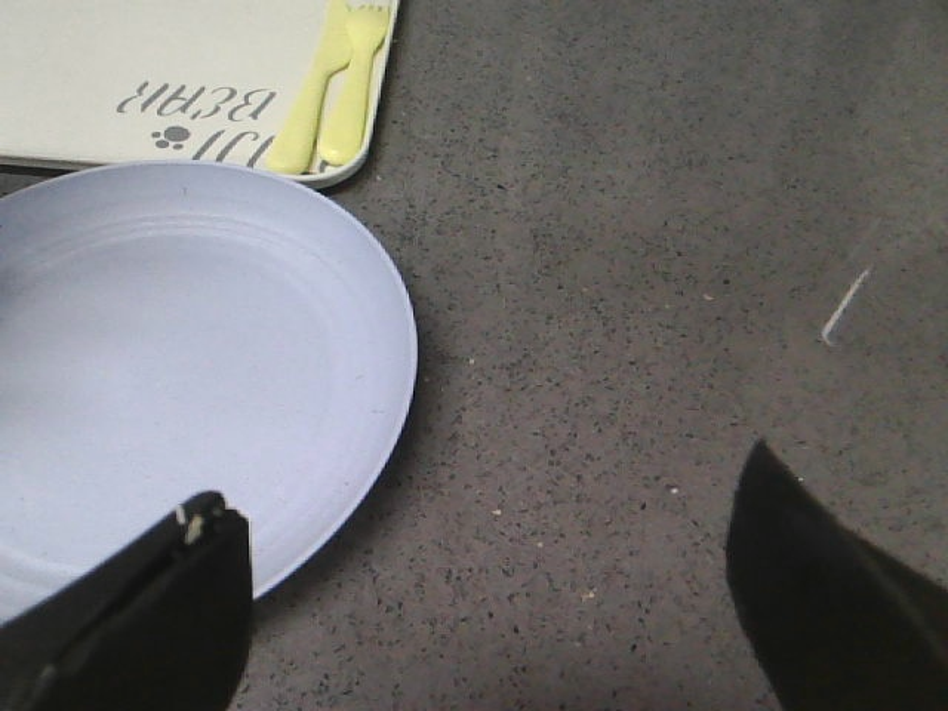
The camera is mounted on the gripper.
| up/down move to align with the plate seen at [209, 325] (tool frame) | 3.9 centimetres down |
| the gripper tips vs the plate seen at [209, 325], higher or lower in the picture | lower |
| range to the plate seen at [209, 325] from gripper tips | 24.7 centimetres |
